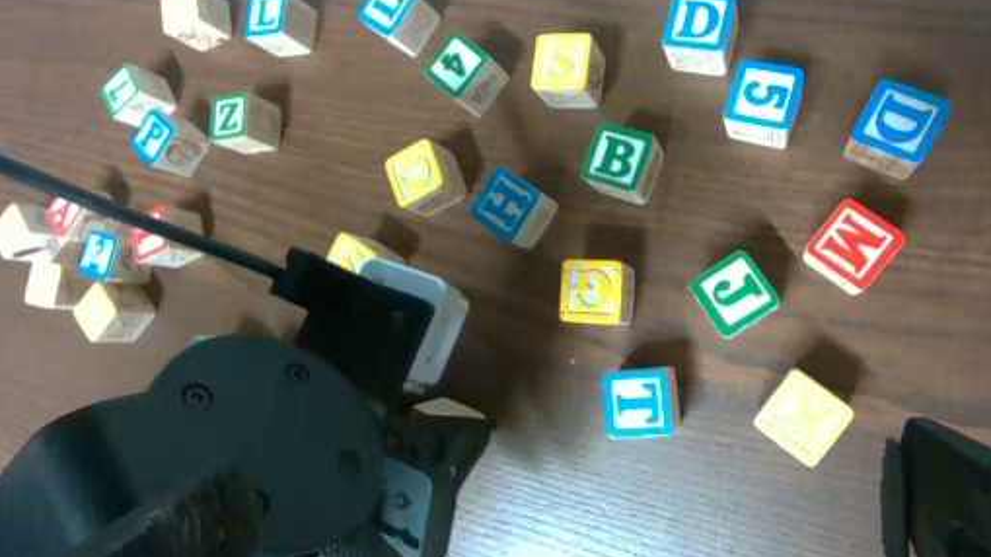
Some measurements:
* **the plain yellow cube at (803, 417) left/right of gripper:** right
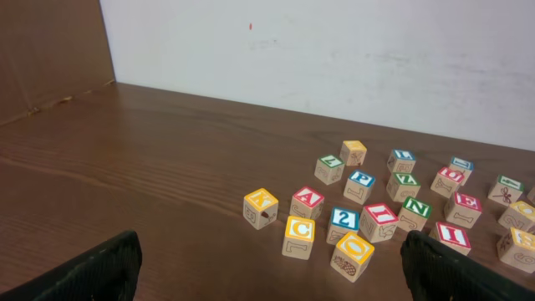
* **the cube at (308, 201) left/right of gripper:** right
